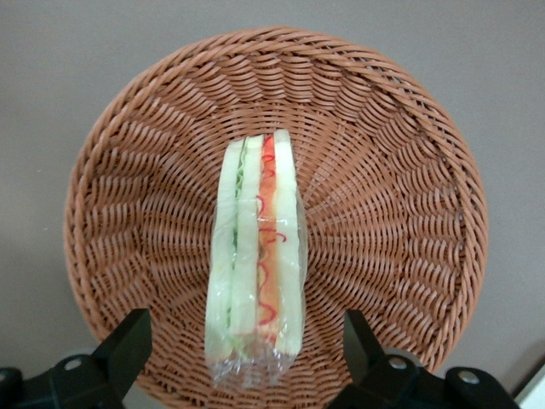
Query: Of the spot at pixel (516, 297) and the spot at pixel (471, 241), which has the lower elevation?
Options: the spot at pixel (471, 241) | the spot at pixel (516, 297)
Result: the spot at pixel (516, 297)
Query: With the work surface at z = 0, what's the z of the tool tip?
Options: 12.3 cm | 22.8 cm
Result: 12.3 cm
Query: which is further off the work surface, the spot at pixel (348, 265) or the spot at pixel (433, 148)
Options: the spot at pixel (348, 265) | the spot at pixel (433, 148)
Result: the spot at pixel (433, 148)
